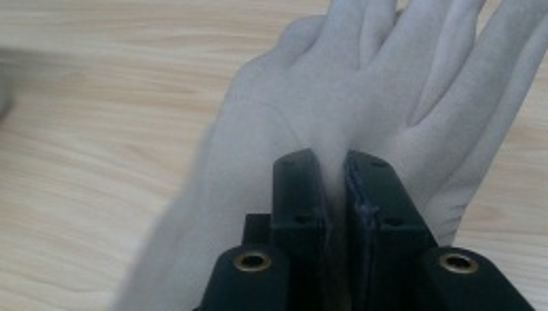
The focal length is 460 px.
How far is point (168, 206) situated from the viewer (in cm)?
26.5

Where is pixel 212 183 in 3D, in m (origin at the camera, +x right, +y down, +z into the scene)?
(-0.021, 0.009, 0.157)

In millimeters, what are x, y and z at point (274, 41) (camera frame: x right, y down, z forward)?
(0, -89, 361)

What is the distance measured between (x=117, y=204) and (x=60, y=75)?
0.145 m

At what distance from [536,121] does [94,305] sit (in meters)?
0.276

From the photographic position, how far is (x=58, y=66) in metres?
0.364

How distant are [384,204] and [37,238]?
0.778ft

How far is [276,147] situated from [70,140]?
206 mm

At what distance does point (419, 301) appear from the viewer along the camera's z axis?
0.069 metres

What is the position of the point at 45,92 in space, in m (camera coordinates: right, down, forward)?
(-0.170, -0.047, 0.346)

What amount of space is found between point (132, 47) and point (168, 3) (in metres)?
0.067

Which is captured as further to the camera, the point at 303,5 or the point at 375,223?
the point at 303,5

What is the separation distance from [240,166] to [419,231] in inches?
3.53

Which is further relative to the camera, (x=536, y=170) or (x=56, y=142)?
(x=56, y=142)

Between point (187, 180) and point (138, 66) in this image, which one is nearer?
point (187, 180)

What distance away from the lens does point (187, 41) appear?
1.220 ft

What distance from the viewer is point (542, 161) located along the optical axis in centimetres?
26.2

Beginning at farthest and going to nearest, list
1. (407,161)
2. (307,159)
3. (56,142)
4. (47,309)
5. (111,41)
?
1. (111,41)
2. (56,142)
3. (47,309)
4. (407,161)
5. (307,159)

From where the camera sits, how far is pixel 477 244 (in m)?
0.231

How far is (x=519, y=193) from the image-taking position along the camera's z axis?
24.9cm

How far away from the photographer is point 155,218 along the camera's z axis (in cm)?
26.0

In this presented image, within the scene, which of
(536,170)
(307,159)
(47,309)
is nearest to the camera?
(307,159)

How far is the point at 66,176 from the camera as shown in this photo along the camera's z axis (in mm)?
288
